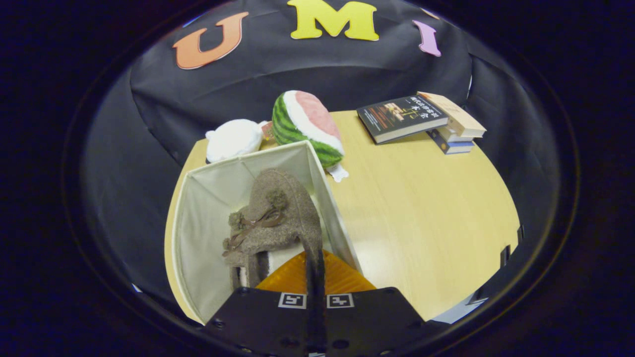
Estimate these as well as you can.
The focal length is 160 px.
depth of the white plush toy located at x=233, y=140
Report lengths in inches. 13.0
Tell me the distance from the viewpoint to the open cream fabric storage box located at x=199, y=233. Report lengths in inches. 6.6
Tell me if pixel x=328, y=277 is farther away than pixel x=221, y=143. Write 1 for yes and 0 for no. 0
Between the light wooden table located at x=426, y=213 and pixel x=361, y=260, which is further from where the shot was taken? light wooden table located at x=426, y=213
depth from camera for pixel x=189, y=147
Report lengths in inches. 23.0
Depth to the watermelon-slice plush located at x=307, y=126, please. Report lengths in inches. 12.0
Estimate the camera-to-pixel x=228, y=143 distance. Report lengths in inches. 12.8
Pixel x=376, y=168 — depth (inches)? 14.9
